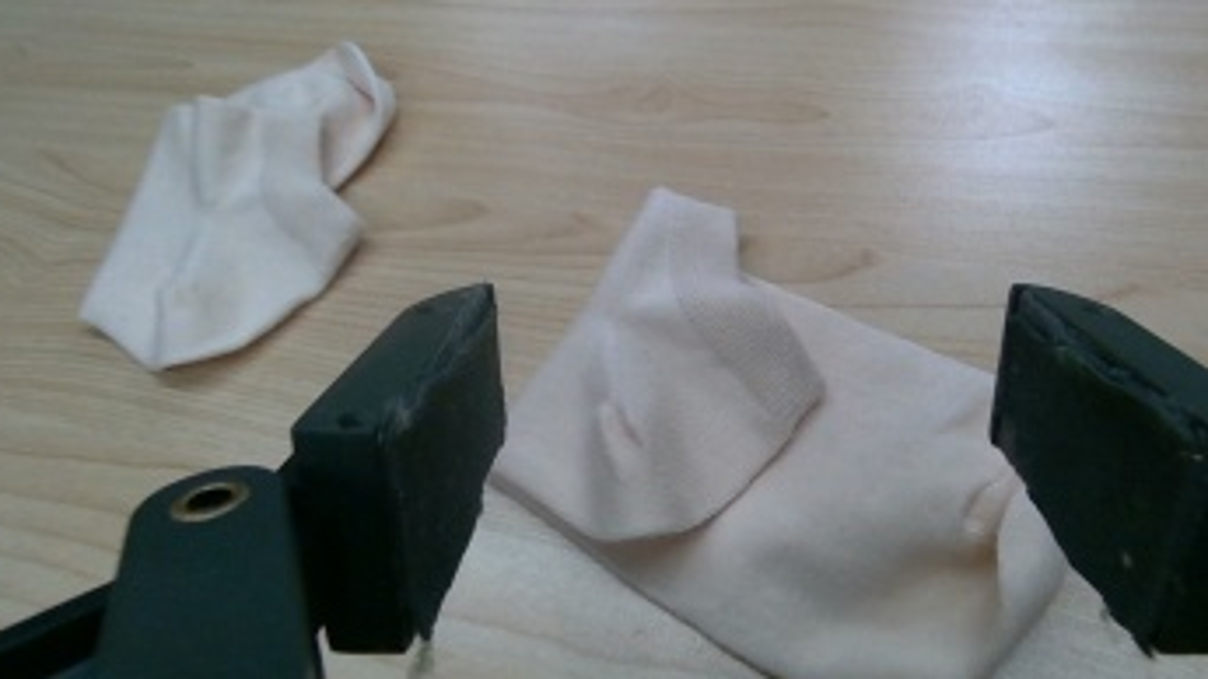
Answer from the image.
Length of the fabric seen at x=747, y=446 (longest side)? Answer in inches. roughly 4.9 in
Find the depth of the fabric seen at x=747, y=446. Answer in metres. roughly 0.174 m
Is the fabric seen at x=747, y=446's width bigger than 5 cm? yes
